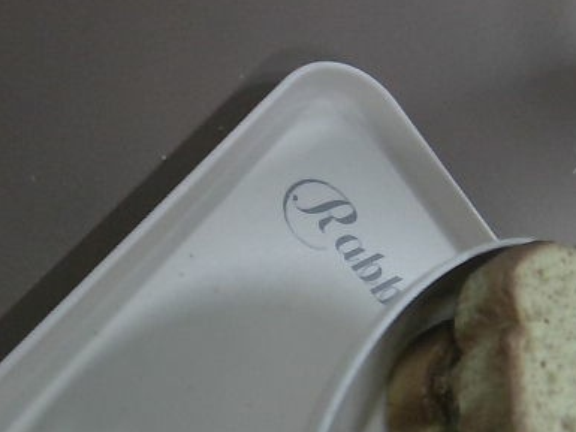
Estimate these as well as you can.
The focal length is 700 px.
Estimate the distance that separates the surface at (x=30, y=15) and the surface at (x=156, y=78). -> about 42 mm
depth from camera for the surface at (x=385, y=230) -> about 262 mm
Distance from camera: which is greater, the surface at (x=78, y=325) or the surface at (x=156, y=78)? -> the surface at (x=156, y=78)
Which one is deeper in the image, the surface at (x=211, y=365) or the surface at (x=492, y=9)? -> the surface at (x=492, y=9)
